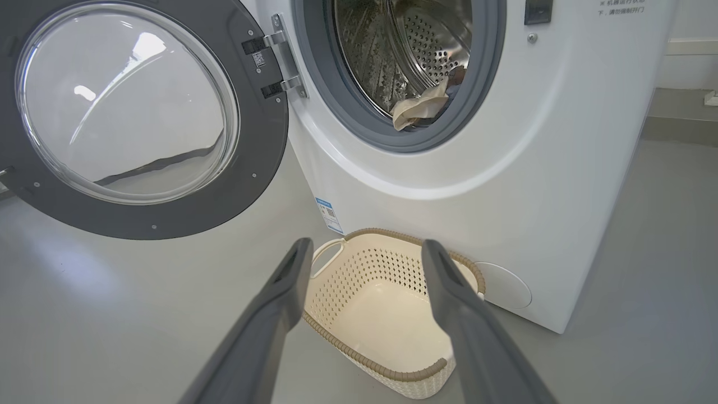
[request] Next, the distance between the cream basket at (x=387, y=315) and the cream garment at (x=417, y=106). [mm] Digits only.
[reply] 382
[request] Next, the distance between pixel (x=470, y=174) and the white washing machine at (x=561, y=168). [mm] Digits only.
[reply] 108
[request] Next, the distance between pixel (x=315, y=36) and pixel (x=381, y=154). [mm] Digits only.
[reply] 220
